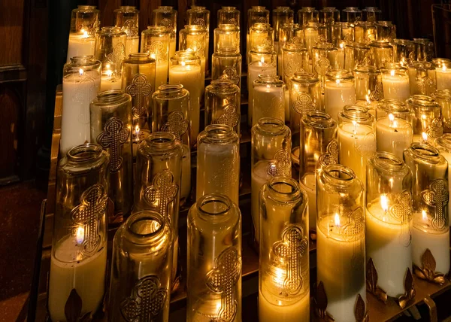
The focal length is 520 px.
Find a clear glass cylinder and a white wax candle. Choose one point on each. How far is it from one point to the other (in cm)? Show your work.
Clear glass cylinder: at (389, 221), depth ~ 77.1 cm
White wax candle: at (388, 249), depth ~ 76.8 cm
Gap across the image ~ 4.1 cm
Depth gap = 77.1 - 76.8 = 0.3 cm
Straight-line distance = sqrt(gap across the image**2 + depth gap**2) = sqrt(4.1**2 + 0.3**2) = 4.1 cm
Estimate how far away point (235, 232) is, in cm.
63.6
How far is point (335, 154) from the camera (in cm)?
84.3
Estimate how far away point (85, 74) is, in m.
0.842
